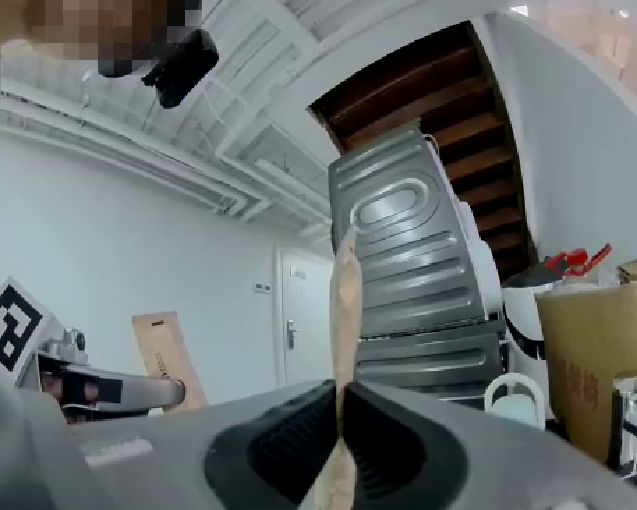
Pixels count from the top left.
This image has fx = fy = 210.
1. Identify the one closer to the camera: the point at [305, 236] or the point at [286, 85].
point at [286, 85]
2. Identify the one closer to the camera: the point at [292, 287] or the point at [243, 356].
point at [243, 356]
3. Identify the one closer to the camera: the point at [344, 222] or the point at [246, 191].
point at [344, 222]
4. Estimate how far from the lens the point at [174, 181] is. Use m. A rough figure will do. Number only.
1.7
